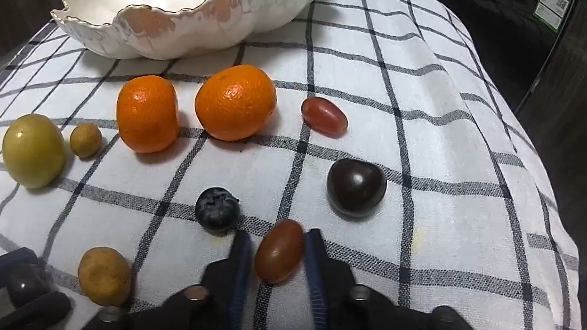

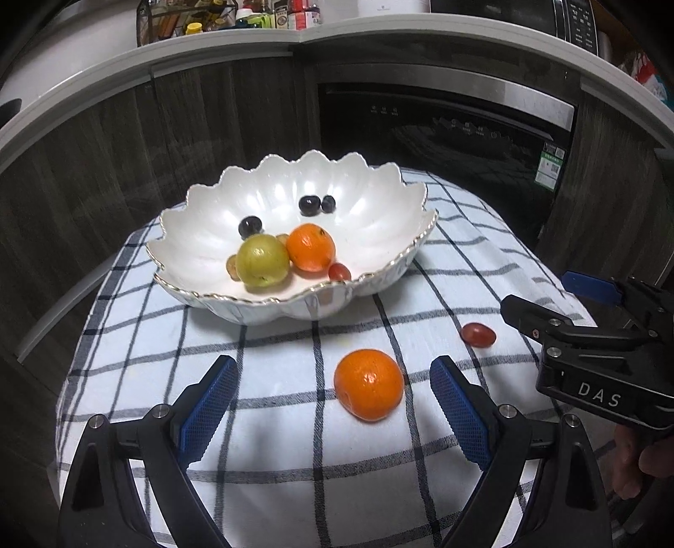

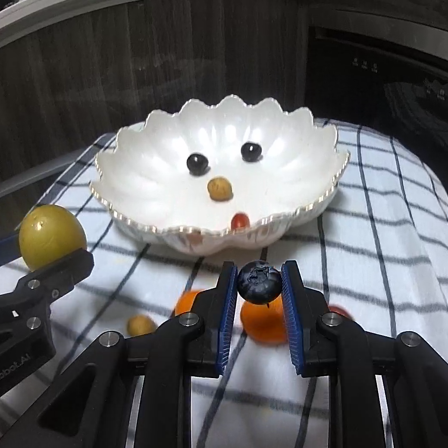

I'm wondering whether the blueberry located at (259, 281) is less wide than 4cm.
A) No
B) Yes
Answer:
B
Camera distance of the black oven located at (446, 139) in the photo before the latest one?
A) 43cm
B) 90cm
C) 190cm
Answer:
A
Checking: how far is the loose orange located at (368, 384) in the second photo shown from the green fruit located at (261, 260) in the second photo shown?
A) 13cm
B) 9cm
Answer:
A
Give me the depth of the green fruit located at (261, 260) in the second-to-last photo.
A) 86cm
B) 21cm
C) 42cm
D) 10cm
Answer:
B
